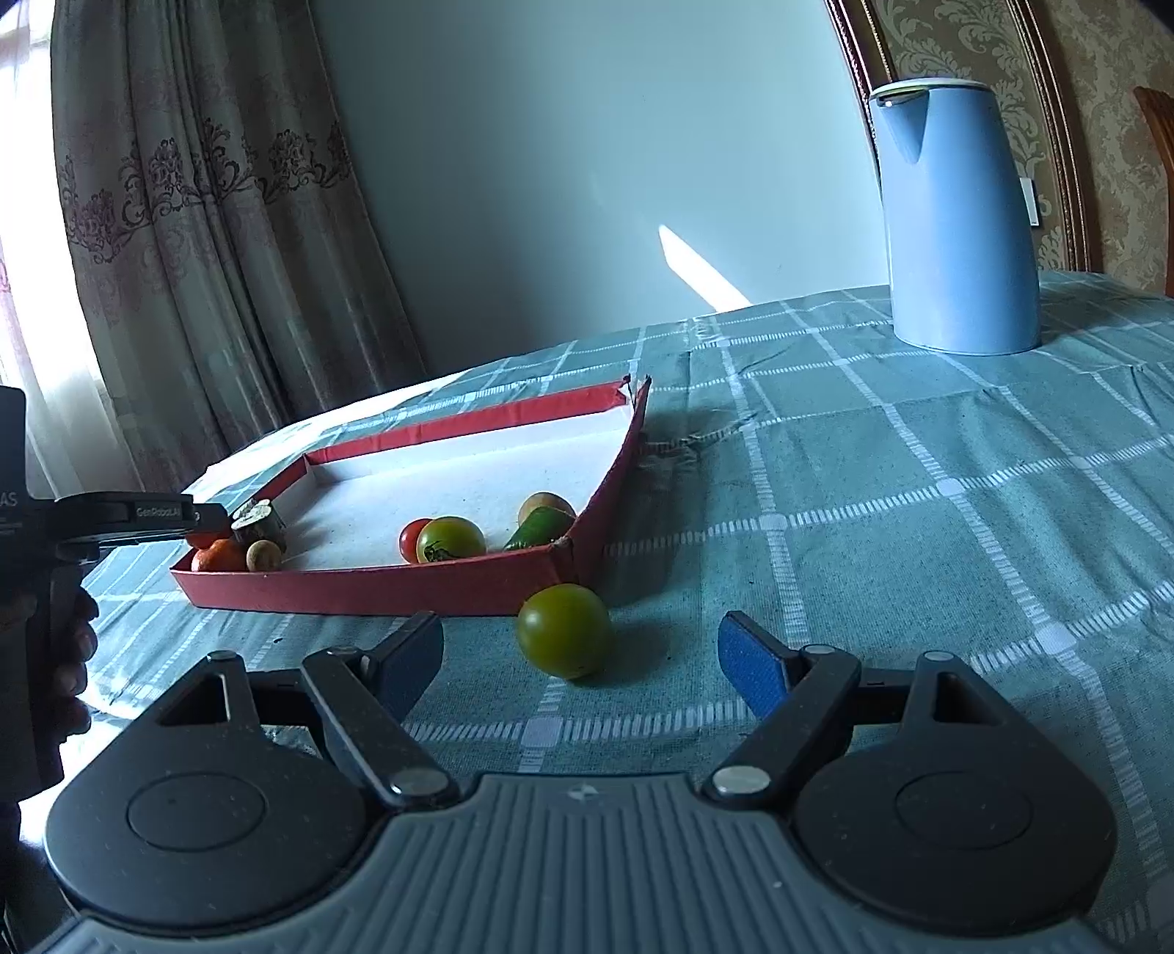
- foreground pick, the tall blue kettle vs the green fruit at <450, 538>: the green fruit
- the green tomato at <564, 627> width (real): 1.3 in
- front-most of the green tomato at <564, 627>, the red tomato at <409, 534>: the green tomato
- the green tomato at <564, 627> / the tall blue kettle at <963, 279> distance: 15.7 in
